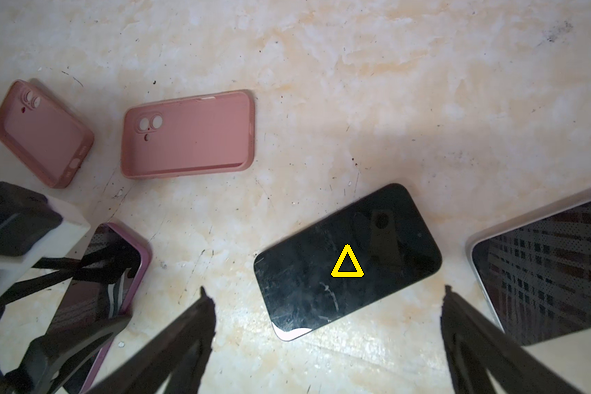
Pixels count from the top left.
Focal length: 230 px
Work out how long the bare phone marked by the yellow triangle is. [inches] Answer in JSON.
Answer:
{"estimate_in": 5.8}
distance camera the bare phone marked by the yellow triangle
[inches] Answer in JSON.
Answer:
{"estimate_in": 7.4}
